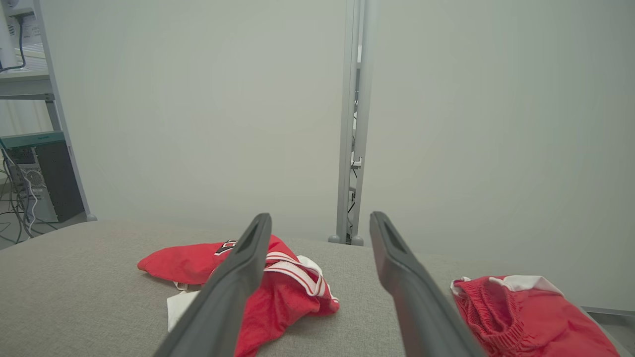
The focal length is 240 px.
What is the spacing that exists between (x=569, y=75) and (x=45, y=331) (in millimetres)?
1066

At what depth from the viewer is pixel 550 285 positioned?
30.6 centimetres

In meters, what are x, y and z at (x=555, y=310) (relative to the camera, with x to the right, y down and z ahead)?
(0.285, 0.133, 0.277)

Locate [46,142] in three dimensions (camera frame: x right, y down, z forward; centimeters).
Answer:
(-140.6, -29.9, 121.1)

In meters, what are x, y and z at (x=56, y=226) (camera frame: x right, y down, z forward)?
(-1.432, 0.149, 1.296)

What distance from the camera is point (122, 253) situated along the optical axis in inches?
16.62

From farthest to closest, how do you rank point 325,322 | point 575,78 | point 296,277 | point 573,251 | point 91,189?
point 91,189
point 573,251
point 575,78
point 325,322
point 296,277

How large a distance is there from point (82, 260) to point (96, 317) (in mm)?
175

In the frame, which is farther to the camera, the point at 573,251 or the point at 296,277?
the point at 573,251

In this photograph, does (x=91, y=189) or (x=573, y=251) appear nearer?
(x=573, y=251)

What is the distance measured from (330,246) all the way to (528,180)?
0.58m

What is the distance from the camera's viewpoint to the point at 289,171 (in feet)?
2.44

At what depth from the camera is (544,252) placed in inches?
27.15

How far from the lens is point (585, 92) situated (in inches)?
22.04

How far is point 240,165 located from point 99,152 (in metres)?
0.51

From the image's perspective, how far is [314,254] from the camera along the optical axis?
445 millimetres

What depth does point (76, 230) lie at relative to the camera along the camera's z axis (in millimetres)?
516

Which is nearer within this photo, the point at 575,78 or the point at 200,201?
the point at 575,78

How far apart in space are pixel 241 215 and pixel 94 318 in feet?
1.75

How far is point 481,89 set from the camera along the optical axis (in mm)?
601

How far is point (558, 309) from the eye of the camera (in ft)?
0.91

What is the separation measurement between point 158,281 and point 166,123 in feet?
1.93

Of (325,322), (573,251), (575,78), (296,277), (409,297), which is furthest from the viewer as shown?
(573,251)
